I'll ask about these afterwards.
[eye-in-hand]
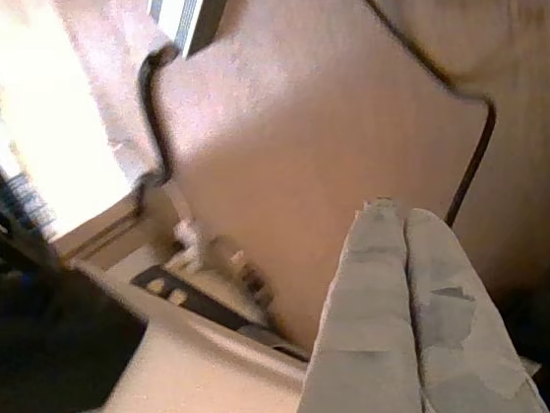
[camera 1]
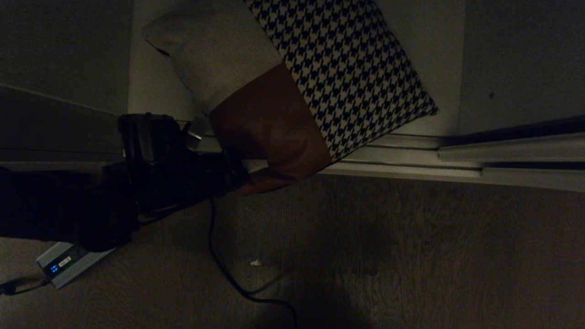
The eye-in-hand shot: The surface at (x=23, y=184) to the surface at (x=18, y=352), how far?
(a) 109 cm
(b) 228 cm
b
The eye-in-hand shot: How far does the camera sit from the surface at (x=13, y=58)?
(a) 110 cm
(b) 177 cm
b
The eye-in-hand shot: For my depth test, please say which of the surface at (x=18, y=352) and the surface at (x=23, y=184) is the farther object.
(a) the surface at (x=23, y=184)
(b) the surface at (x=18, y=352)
a
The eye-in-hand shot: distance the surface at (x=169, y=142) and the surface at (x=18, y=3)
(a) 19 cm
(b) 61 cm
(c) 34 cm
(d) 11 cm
b
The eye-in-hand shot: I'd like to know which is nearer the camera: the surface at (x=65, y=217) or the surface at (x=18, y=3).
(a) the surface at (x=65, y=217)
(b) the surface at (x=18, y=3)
b
